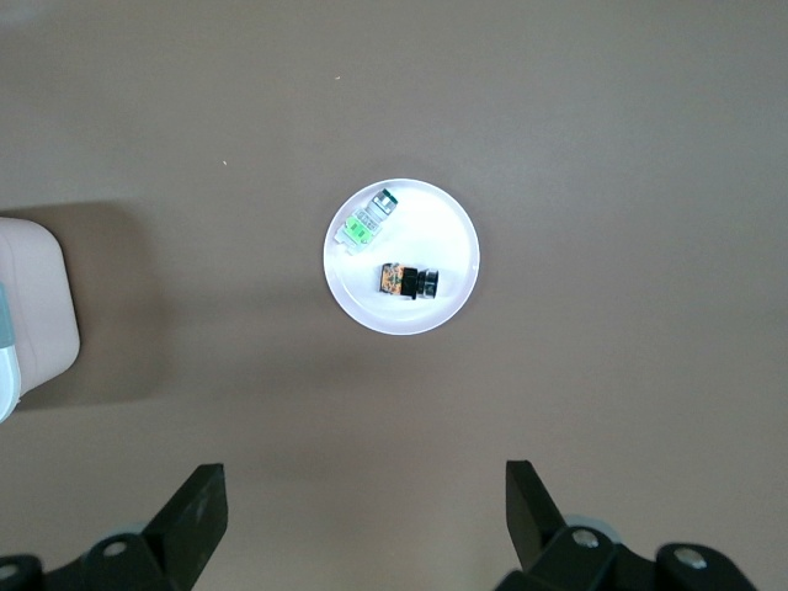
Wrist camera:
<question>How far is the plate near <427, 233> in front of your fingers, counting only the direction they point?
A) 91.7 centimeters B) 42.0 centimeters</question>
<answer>B)</answer>
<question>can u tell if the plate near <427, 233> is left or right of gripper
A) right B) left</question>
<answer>A)</answer>
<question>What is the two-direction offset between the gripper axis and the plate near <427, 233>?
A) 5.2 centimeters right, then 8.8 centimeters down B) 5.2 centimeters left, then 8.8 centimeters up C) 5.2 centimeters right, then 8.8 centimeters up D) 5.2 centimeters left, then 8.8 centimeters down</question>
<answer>C)</answer>
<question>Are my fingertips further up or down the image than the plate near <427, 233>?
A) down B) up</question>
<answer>A)</answer>
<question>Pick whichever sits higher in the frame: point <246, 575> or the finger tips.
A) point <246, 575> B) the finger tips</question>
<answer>B)</answer>
